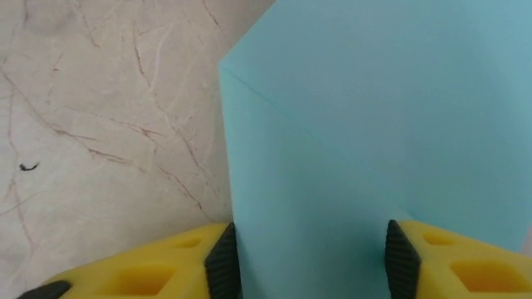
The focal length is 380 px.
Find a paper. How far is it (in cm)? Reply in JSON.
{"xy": [415, 82], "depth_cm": 12.1}
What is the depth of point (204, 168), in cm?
9.8
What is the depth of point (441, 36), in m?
0.128
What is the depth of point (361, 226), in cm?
10.2
